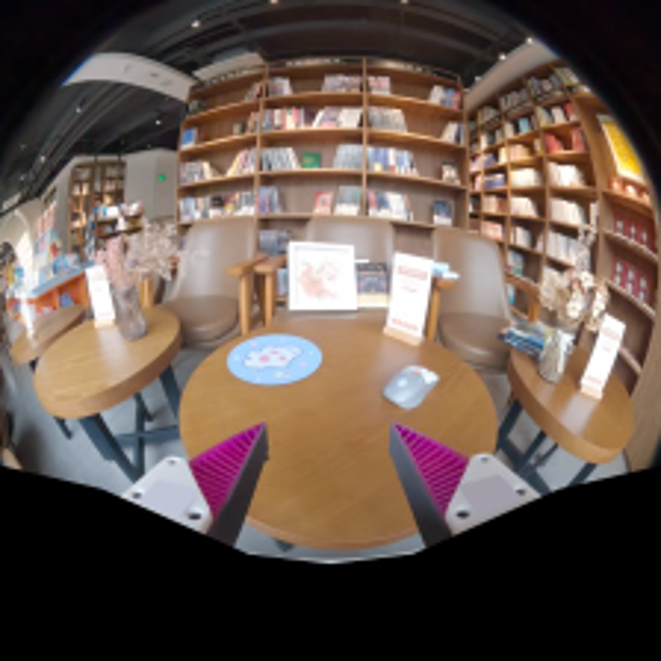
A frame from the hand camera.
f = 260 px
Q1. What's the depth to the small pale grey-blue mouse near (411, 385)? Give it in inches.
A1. Looks like 16.4 in.

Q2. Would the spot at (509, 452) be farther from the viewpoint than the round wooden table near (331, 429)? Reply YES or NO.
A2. YES

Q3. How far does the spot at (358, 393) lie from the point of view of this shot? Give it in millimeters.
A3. About 446 mm.

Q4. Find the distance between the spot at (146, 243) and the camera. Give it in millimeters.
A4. Roughly 475 mm from the viewpoint.

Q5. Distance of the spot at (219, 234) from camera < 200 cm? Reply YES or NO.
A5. YES

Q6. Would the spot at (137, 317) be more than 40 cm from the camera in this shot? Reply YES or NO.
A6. YES

